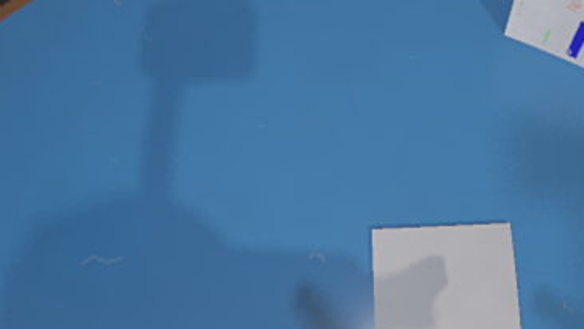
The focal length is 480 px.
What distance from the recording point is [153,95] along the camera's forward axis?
266mm

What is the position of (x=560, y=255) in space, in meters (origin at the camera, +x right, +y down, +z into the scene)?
(0.119, 0.040, 0.185)

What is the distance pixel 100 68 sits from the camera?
11.24 inches

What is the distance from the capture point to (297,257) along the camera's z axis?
21.0 cm

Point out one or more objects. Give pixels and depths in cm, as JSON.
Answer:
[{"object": "tile", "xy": [445, 297], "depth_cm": 18.5}]

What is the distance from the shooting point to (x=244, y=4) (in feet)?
0.925

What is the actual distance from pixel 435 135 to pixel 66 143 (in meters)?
0.209

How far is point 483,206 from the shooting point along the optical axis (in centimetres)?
20.2

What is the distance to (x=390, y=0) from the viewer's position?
0.262 metres

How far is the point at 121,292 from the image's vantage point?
220mm

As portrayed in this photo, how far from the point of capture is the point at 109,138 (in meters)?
0.260

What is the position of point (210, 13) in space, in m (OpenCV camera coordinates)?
(-0.052, -0.093, 0.284)
